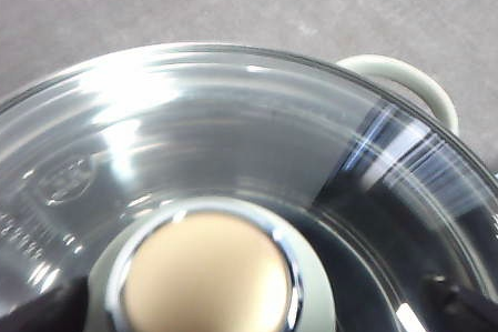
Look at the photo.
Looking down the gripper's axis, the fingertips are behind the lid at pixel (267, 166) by 0.11 m.
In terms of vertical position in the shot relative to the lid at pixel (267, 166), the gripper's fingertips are further down.
